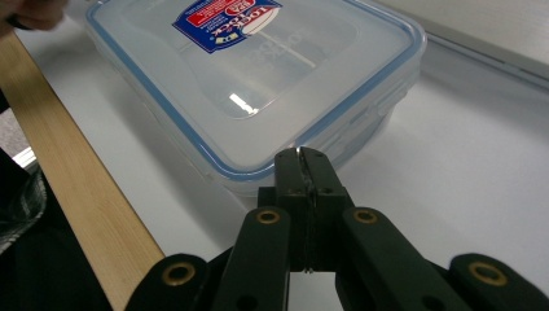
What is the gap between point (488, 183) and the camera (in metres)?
0.160

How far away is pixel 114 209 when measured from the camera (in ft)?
0.658

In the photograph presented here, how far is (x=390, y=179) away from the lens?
17.1cm

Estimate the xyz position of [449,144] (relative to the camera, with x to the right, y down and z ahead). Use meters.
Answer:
(0.112, -0.007, 0.176)

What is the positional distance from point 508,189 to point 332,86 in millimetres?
119

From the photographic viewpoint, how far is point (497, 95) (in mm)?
189

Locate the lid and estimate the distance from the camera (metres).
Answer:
(259, 83), 0.140 metres

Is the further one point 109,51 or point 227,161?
point 109,51

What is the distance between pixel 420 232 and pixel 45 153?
292 mm

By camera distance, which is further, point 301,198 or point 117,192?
point 117,192

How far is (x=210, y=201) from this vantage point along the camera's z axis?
181 mm

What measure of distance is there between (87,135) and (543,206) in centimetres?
30.8

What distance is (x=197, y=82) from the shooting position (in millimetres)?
145

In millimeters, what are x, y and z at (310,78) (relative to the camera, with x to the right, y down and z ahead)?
(18, -38, 138)

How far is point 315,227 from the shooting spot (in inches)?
3.11

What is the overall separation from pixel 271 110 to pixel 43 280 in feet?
0.872

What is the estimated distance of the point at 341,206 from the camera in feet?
0.259

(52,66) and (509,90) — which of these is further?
(52,66)
